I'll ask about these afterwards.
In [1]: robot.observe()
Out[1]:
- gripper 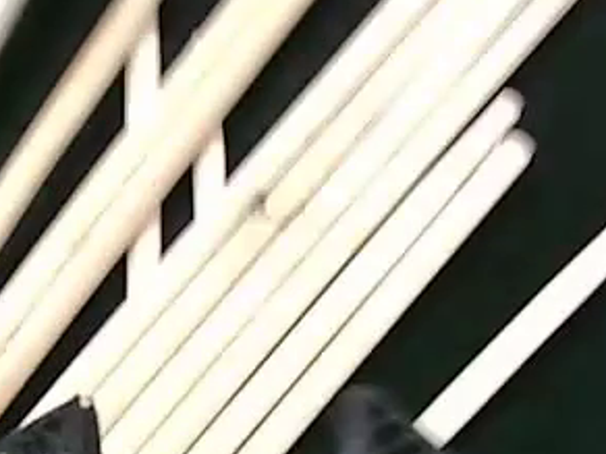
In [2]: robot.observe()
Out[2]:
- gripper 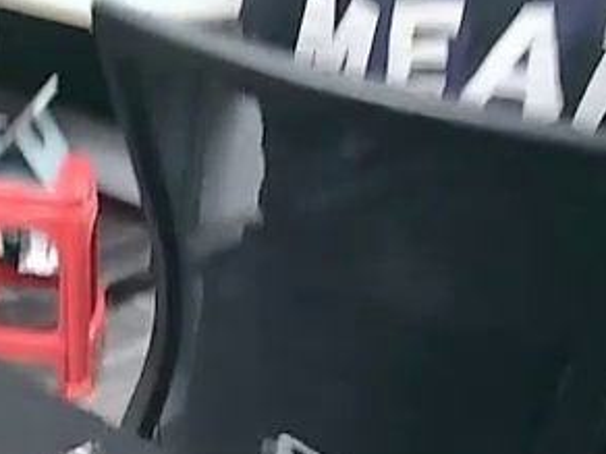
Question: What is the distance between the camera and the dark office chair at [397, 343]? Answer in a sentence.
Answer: Its depth is about 66.0 cm.

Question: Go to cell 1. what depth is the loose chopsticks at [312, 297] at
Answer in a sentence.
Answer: The loose chopsticks at [312, 297] sit about 15.9 cm away.

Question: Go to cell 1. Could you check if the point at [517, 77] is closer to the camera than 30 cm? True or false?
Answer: true

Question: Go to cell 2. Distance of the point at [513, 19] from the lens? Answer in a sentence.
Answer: I'd say 63.6 cm.

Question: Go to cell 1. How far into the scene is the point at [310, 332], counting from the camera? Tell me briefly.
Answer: Around 15.7 cm.

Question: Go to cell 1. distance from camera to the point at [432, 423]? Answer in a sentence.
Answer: I'd say 15.6 cm.

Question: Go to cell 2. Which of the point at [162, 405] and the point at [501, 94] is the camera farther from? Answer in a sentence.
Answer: I think the point at [162, 405].

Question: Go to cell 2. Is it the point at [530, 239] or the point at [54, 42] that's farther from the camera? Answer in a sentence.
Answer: The point at [54, 42], it's more distant.

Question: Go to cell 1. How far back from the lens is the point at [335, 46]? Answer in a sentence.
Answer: It's about 17.0 cm away.

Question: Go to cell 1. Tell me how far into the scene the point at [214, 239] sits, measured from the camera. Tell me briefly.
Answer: Roughly 16.1 cm.

